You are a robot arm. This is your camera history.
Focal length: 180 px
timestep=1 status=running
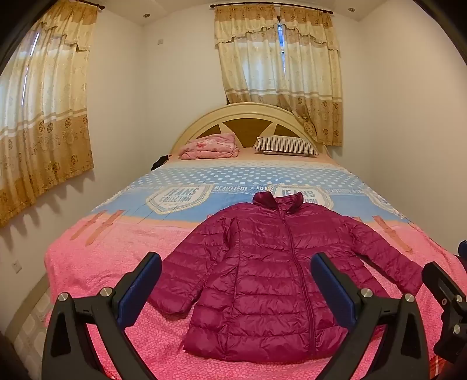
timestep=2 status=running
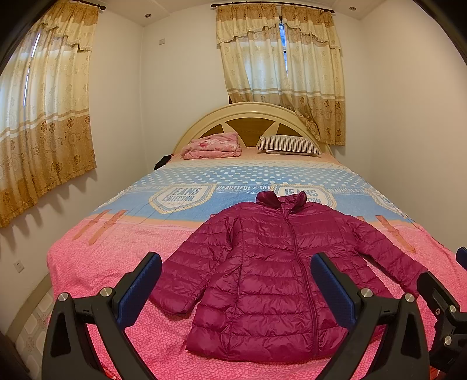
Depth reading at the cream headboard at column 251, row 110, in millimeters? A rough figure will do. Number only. 1735
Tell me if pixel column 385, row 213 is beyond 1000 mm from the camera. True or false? False
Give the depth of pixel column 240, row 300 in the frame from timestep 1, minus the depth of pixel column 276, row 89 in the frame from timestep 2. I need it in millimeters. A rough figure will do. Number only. -1311
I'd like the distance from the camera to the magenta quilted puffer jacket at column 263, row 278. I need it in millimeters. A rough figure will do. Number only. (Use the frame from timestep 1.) 347
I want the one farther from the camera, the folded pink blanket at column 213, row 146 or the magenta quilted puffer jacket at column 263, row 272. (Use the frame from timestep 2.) folded pink blanket
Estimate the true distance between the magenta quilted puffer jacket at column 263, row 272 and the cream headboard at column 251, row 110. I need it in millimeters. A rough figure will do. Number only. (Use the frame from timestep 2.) 1775
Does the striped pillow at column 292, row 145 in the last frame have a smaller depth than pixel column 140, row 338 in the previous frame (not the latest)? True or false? False
